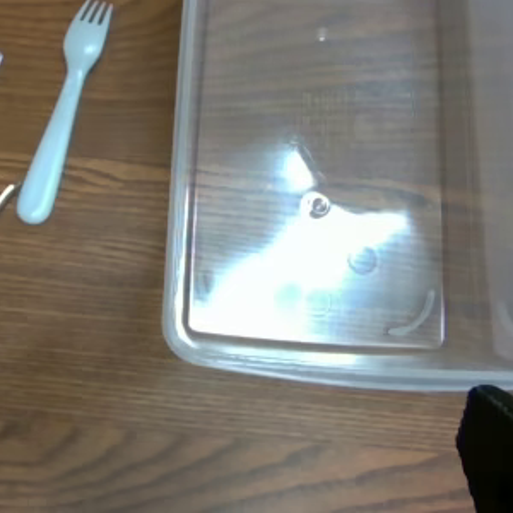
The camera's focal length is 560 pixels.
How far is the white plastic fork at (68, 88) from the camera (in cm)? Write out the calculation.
True size ≈ 15.9 cm
Edge pixels: (27, 222), (96, 0)
Apparent size = sqrt((96 - 27)^2 + (222 - 0)^2) = 232 px
Distance = focal length * true size / apparent size = 560 * 15.9 / 232 = 38.4 cm
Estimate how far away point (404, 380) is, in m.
0.241
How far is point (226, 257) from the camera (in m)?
0.345
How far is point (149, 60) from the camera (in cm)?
37.3
